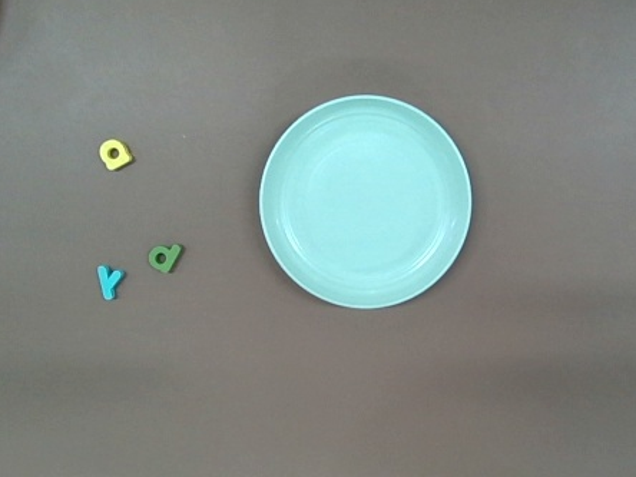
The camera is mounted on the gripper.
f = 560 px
Input: camera to the blue plate at (364, 199) distance pls
Use millimetres.
Output: 539
Input: Before I do anything, I need to know how wide the blue plate at (364, 199) is. Use millimetres.
Output: 198
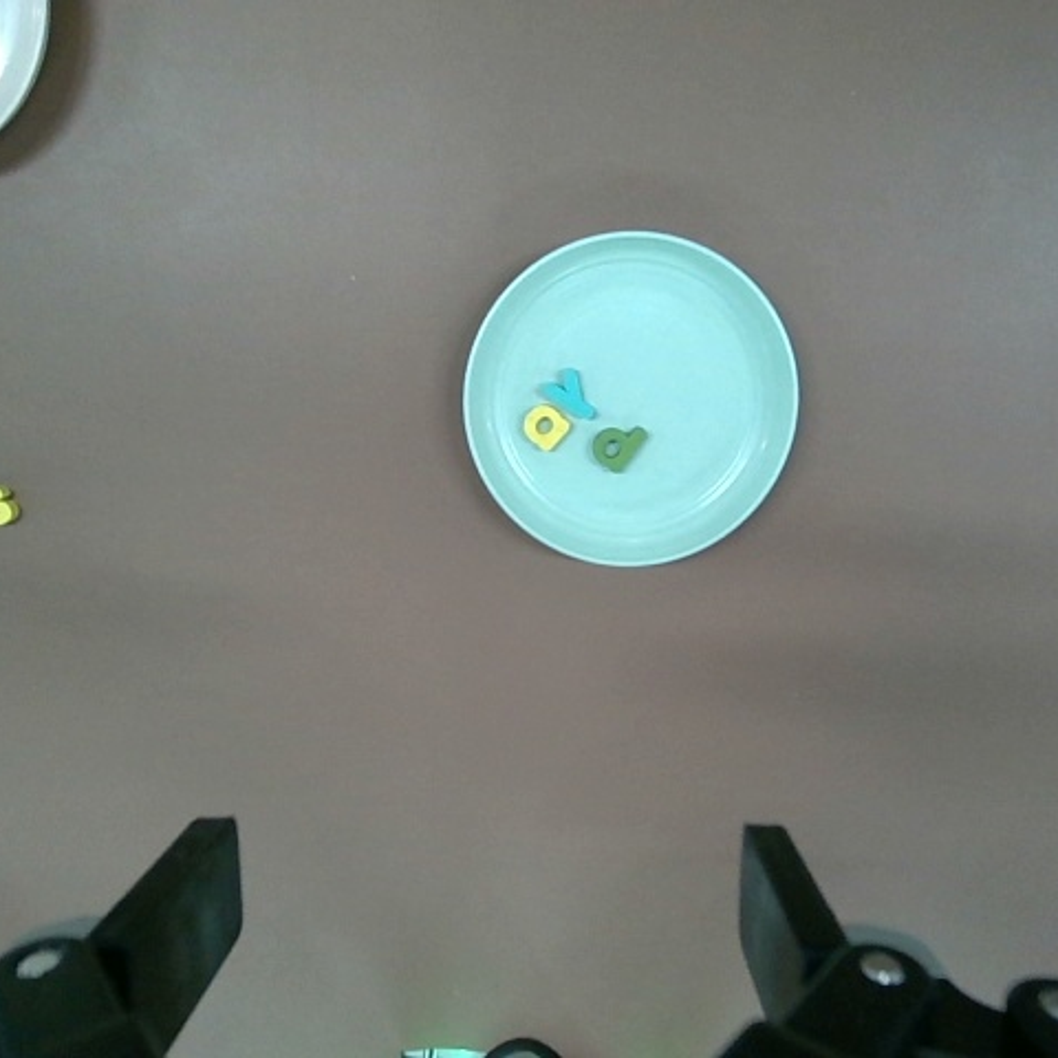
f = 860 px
Input: camera to the blue plate at (673, 340) distance pls
Use millimetres.
Output: 516
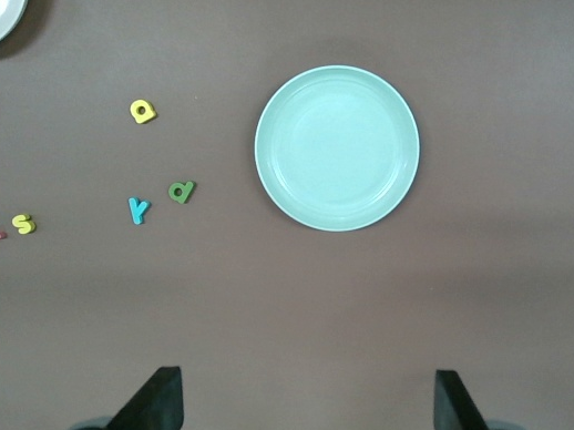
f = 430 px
Input: camera to the blue plate at (336, 143) distance pls
Use millimetres.
Output: 536
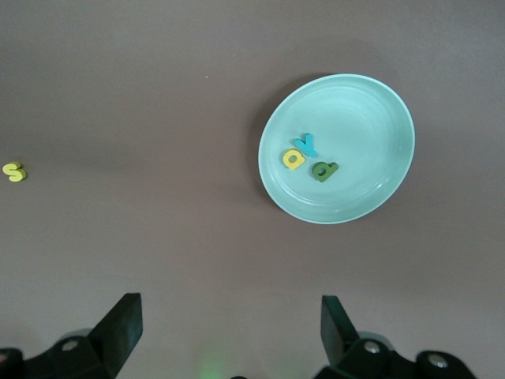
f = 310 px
Input: camera to the blue plate at (357, 118) distance pls
Use millimetres.
Output: 386
